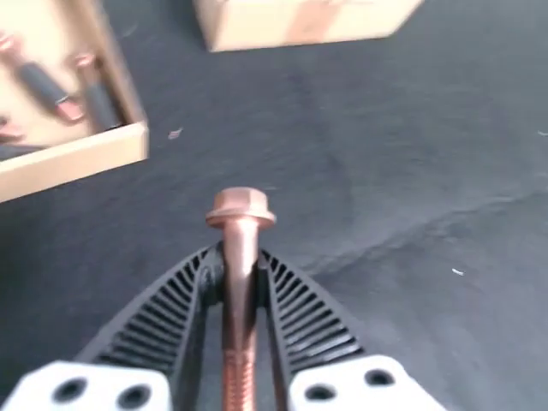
the surface at (327,48) rearward offset from the copper bolt located at (241,208) (inches)	9.1
the surface at (152,271) rearward offset from the surface at (345,371) (inches)	6.6
the surface at (336,57) rearward offset from the surface at (294,281) (inches)	9.6
estimated depth of the surface at (29,288) (inches)	8.8
the surface at (413,64) range from camera (inches)	14.9
